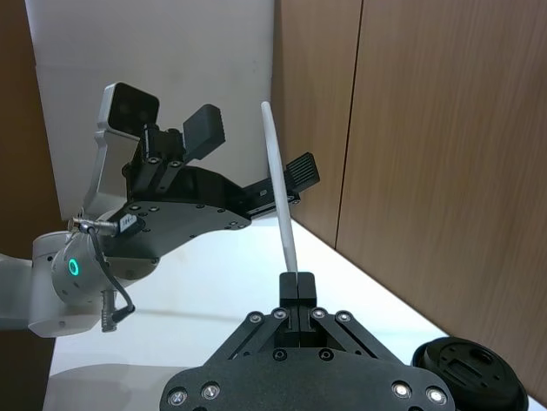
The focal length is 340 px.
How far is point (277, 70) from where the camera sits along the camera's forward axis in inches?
33.21

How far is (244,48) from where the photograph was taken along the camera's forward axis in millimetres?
815

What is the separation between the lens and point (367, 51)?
0.56 m

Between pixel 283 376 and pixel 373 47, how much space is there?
562 mm

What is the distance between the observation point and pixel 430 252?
1.635 ft

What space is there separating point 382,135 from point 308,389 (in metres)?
0.51

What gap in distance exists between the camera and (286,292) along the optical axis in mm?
157

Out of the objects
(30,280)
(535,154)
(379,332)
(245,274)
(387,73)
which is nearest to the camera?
(30,280)

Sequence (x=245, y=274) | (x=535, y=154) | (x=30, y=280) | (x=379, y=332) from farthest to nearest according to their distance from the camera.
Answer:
(x=245, y=274) → (x=379, y=332) → (x=535, y=154) → (x=30, y=280)

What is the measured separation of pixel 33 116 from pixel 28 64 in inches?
3.99

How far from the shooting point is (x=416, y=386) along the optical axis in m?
0.10

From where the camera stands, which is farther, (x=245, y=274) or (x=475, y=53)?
(x=245, y=274)

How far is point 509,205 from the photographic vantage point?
0.39 m

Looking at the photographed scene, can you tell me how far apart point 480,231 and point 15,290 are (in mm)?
492

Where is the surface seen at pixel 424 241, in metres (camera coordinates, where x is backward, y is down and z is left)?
(-0.506, 0.053, -0.224)

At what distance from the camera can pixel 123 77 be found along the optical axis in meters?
0.75

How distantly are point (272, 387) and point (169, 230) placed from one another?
16.0cm

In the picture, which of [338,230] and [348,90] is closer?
[348,90]

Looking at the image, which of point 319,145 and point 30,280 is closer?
point 30,280

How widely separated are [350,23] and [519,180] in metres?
0.38

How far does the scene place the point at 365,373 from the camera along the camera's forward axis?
0.346ft

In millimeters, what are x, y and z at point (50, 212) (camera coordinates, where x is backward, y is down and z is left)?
(-788, 15, 518)

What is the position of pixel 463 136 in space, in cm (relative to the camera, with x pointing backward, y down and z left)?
(-43.0, -8.7, -23.9)
